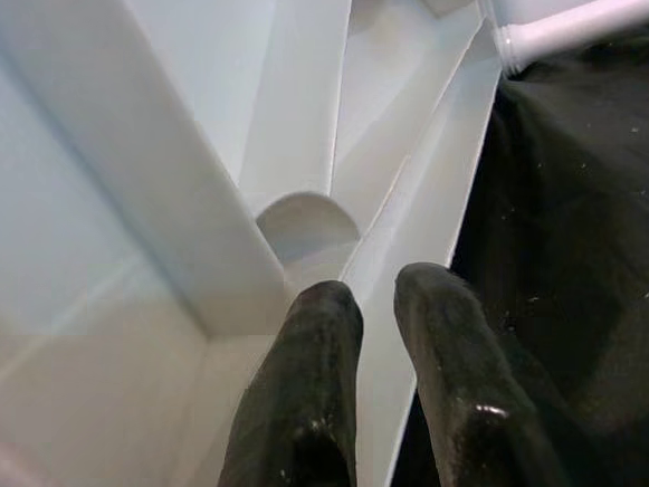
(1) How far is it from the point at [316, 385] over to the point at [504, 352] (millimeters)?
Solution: Roughly 28 millimeters in a straight line.
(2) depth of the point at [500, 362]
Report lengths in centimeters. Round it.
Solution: Close to 6 centimeters.
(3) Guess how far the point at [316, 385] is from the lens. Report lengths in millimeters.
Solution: Around 64 millimeters.
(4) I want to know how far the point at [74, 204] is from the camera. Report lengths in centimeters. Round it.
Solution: Close to 10 centimeters.
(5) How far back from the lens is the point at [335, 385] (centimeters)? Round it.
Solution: Looks like 7 centimeters.
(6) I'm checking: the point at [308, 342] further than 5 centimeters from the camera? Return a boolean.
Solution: true
